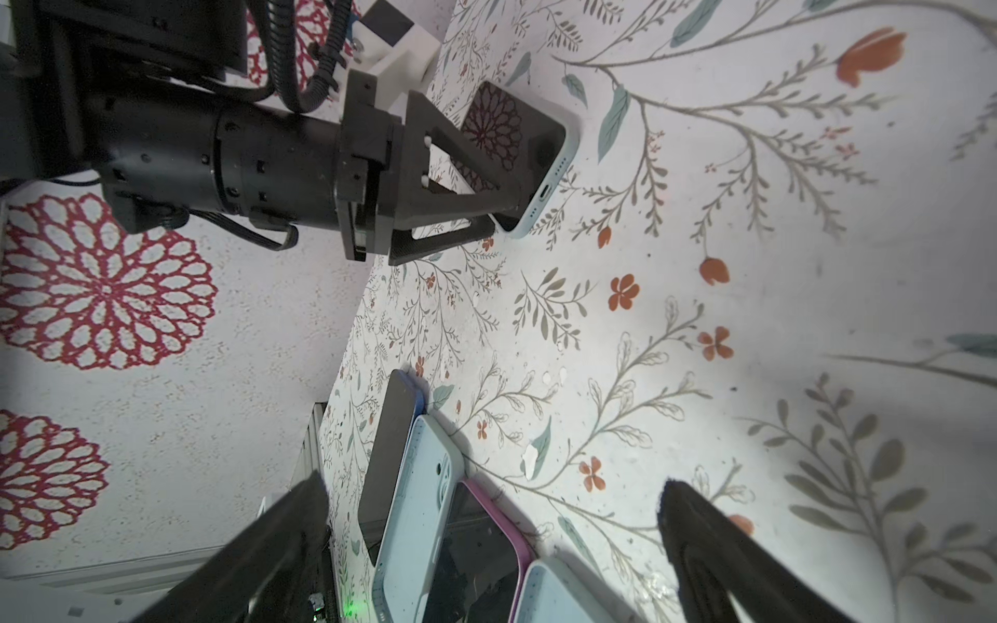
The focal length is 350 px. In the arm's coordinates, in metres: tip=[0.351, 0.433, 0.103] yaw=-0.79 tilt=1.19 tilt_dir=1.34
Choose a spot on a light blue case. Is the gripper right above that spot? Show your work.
Light blue case: at (431, 472)
Going straight down, the gripper lands at: (649, 492)
Gap right in the image ≈ -0.171 m
Gap up in the image ≈ 0.008 m
Image right, in the arm's axes = (cos(yaw), sin(yaw)) = (cos(-0.79), sin(-0.79)) = (0.704, -0.710)
Image up, in the arm's axes = (-sin(yaw), cos(yaw)) = (0.710, 0.704)
Move = gap right · image right + gap up · image up = -0.171 · (0.704, -0.710) + 0.008 · (0.710, 0.704) = (-0.115, 0.127) m
New position = tip + move = (0.351, 0.433) + (-0.115, 0.127) = (0.236, 0.560) m
Length of the move = √((-0.115)² + 0.127²) = 0.171 m
Lined up (within 0.02 m)? 0.171 ≥ 0.02, so no
